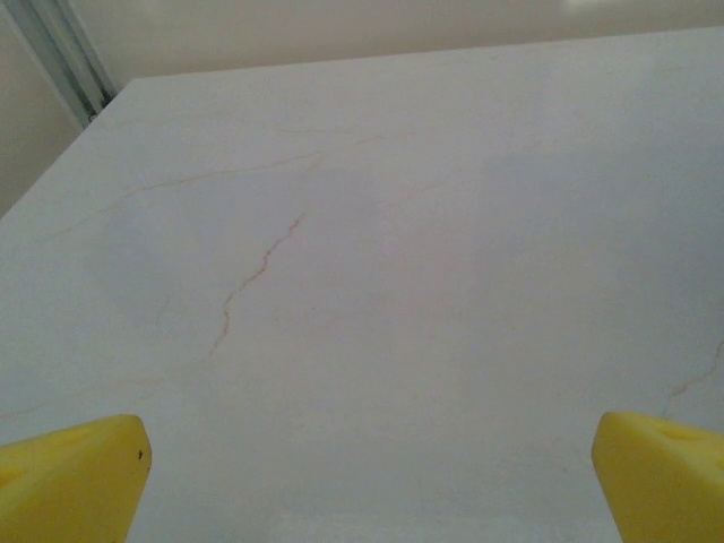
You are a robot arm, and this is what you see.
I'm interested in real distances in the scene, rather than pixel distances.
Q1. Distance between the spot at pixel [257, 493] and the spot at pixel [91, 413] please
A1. ~8.4 cm

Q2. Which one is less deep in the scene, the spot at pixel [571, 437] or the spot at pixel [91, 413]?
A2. the spot at pixel [571, 437]

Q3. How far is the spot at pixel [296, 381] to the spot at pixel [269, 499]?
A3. ~4.6 cm

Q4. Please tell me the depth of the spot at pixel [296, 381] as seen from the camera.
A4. ~18.5 cm

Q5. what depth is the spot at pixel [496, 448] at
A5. ~15.7 cm

